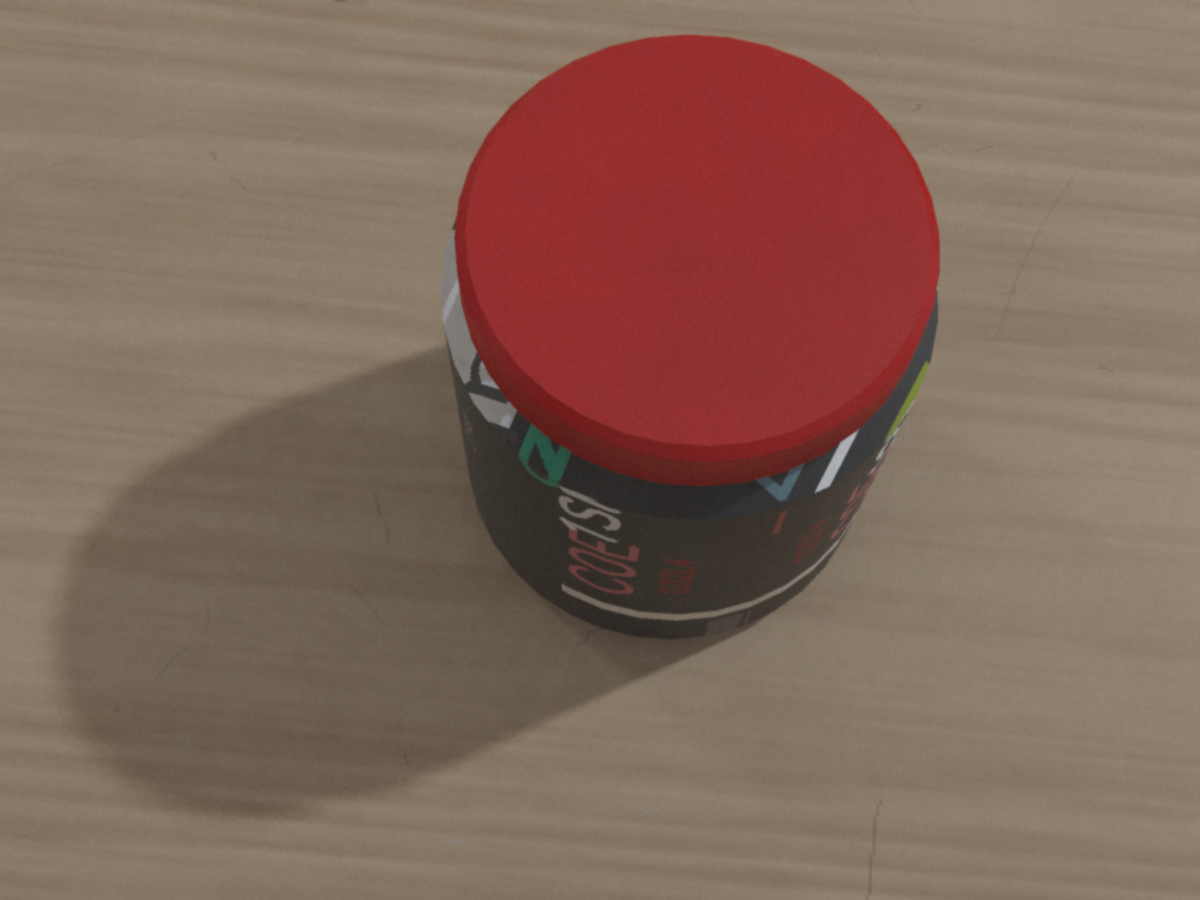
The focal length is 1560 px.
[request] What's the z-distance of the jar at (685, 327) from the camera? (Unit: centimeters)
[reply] Estimated at 25.6 centimeters.
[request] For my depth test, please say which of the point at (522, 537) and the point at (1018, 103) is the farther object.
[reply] I think the point at (1018, 103).
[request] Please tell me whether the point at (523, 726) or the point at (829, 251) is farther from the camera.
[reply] The point at (523, 726) is deeper.
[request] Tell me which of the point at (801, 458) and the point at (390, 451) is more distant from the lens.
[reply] The point at (390, 451) is deeper.
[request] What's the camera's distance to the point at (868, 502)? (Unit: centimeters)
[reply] 35.6 centimeters, roughly.
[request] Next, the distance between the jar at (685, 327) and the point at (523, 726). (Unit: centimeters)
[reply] roughly 11.7 centimeters
